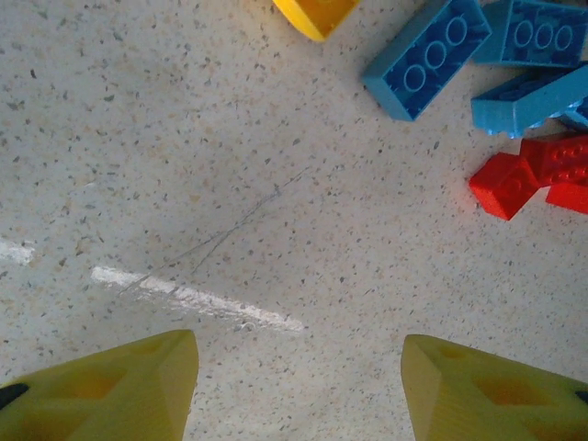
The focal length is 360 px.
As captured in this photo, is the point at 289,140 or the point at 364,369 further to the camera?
the point at 364,369

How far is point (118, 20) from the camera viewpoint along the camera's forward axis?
0.491ft

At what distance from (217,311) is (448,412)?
0.165 m

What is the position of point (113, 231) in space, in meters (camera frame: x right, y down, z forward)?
(-0.090, 0.005, 0.177)

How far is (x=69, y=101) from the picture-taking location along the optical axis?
153mm

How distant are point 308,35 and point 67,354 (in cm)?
20.5

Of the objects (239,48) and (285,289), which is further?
(285,289)

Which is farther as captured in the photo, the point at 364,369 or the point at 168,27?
the point at 364,369

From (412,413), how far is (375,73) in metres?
0.155

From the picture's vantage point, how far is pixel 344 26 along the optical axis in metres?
0.182

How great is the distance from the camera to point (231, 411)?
242 millimetres

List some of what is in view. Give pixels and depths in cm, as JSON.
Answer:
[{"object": "yellow lego", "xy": [314, 13], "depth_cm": 15.4}]

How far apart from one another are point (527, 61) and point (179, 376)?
0.242 metres

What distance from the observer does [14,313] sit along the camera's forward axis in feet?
0.571

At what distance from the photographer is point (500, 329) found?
318 millimetres

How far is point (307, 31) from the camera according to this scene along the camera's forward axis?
16.4cm

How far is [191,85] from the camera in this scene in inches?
6.60

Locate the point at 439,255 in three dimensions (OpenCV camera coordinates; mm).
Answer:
(106, 26, 260)
